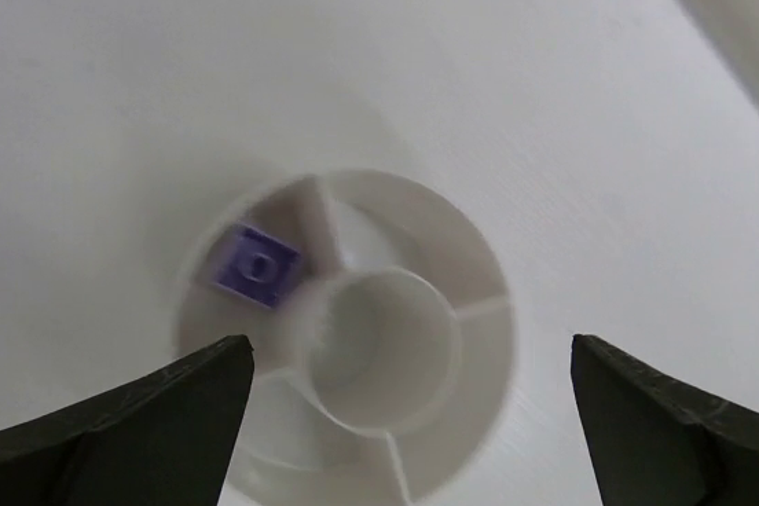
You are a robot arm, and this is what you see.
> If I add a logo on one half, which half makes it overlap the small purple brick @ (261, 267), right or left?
Left.
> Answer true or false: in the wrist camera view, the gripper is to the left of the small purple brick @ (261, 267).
False.
